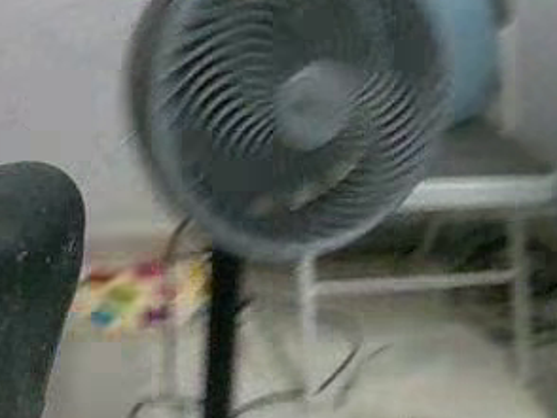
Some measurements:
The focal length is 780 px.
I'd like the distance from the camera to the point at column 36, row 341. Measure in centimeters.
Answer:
8.4 centimeters.
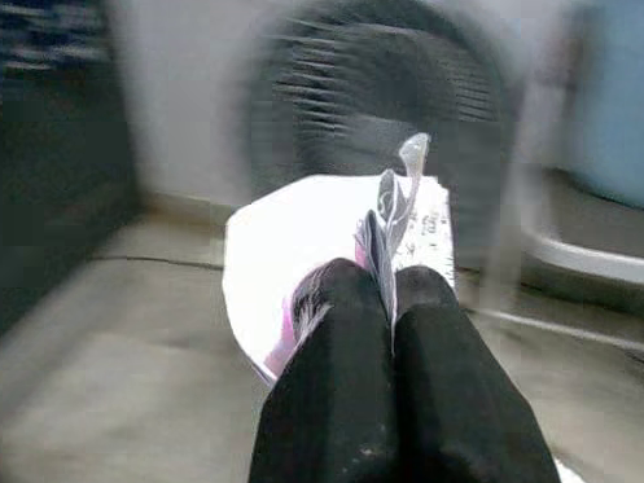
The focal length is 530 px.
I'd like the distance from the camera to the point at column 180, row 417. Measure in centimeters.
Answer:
95.2 centimeters.
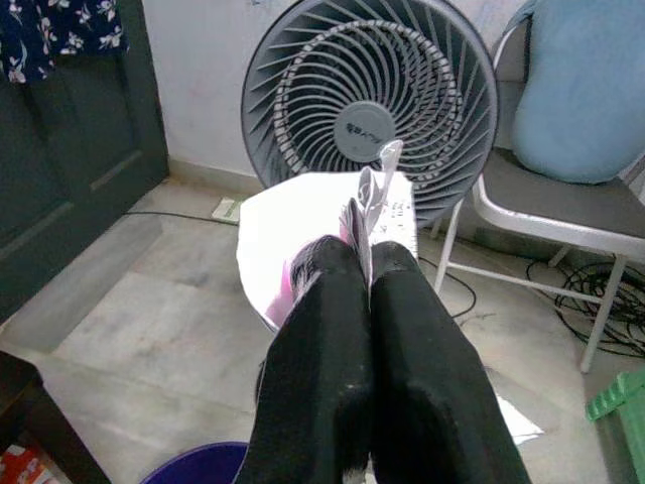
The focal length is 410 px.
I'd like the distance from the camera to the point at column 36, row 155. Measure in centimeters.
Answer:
94.4 centimeters.
